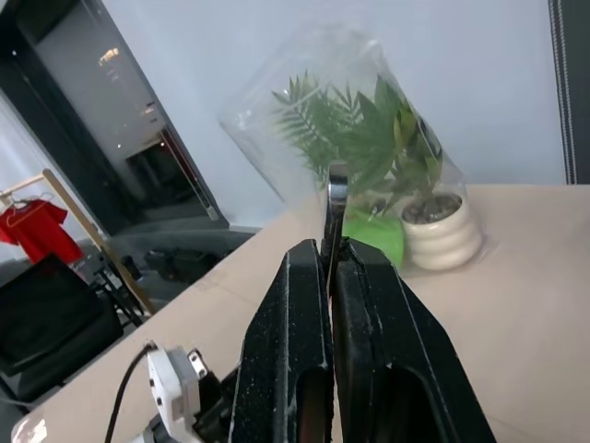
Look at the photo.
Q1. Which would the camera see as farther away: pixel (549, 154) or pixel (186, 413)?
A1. pixel (549, 154)

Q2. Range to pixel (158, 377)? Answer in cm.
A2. ~26.1 cm

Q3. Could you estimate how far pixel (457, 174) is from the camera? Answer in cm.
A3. ~42.5 cm

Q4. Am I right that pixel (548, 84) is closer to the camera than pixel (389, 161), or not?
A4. nope

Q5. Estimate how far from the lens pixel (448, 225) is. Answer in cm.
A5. ~42.9 cm

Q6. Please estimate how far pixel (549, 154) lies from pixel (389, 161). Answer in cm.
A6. ~43.2 cm

